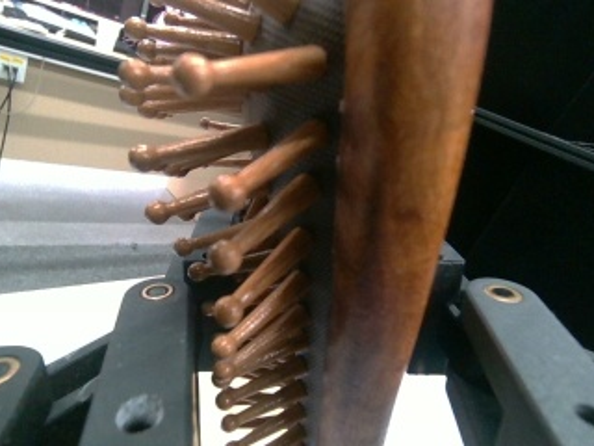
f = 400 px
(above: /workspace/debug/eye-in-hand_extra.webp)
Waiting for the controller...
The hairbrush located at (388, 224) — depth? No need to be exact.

Looks like 2 in.

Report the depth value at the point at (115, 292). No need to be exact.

19 in.

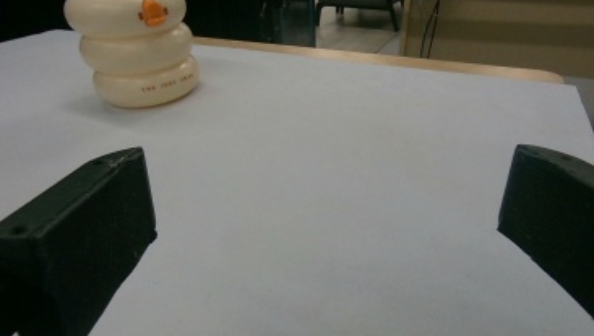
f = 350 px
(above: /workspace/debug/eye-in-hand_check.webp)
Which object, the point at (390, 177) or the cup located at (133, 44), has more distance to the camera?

It would be the cup located at (133, 44).

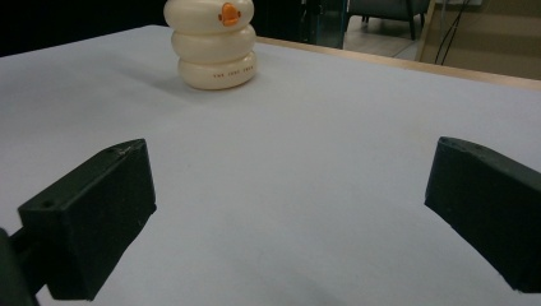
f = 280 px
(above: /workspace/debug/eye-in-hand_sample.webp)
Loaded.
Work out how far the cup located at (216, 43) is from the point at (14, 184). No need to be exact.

About 9 in, straight-line.

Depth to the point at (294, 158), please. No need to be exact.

9 in, roughly.

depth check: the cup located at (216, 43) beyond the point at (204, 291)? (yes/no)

Yes.

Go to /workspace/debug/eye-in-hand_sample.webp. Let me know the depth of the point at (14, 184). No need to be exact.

8 in, roughly.

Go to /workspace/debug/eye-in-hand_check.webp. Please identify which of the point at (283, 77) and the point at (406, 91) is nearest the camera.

Should be the point at (406, 91).

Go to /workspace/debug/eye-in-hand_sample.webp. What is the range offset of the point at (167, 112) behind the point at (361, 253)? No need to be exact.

Something like 6 in.

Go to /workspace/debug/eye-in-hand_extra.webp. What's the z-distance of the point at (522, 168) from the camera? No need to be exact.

Roughly 44 in.

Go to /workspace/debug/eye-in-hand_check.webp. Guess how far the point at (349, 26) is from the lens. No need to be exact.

134 in.

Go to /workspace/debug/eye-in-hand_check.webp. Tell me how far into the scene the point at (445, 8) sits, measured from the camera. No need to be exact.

53 in from the camera.

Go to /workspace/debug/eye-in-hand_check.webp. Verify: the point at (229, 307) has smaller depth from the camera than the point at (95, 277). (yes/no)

No.

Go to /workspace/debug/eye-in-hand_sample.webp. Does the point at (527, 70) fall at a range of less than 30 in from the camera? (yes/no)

No.

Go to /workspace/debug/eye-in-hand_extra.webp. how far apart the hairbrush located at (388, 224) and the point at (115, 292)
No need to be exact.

Best guess: 19 in.

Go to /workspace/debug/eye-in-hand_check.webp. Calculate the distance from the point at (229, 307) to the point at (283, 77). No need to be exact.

It comes to 11 in.

